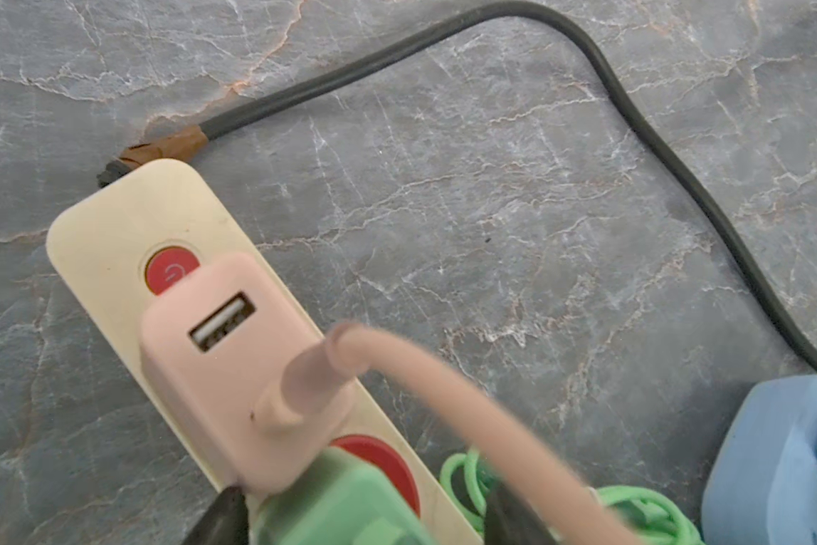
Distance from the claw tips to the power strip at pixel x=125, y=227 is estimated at four inches.
